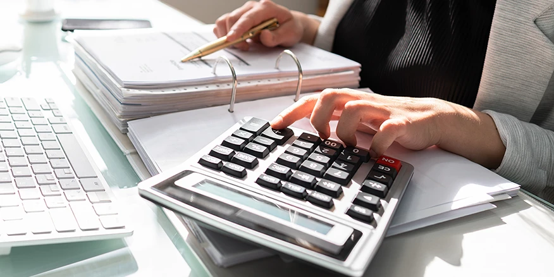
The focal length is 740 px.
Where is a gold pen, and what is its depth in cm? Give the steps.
Position in the image: (227, 43)
Edges: (181, 60), (277, 22)
Apparent size = sqrt((277 - 181)**2 + (60 - 22)**2) = 103 px
True size ~ 10.9 cm
Distance = focal length * true size / apparent size = 740 * 10.9 / 103 = 78.3 cm
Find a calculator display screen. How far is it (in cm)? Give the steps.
Position in the image: (264, 206)
Edges: (196, 183), (329, 229)
Apparent size = sqrt((329 - 196)**2 + (229 - 183)**2) = 141 px
True size ~ 9.3 cm
Distance = focal length * true size / apparent size = 740 * 9.3 / 141 = 48.8 cm
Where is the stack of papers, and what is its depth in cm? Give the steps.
Position in the image: (191, 85)
Edges: (75, 72), (358, 72)
Apparent size = 358 - 75 = 283 px
True size ~ 27.2 cm
Distance = focal length * true size / apparent size = 740 * 27.2 / 283 = 71.1 cm
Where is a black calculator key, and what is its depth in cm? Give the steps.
Position in the image: (278, 135)
Edges: (262, 133), (291, 136)
Apparent size = sqrt((291 - 262)**2 + (136 - 133)**2) = 29 px
True size ~ 2.3 cm
Distance = focal length * true size / apparent size = 740 * 2.3 / 29 = 58.7 cm
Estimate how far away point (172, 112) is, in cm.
66.4
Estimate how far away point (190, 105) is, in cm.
66.9
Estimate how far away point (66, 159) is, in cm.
56.0
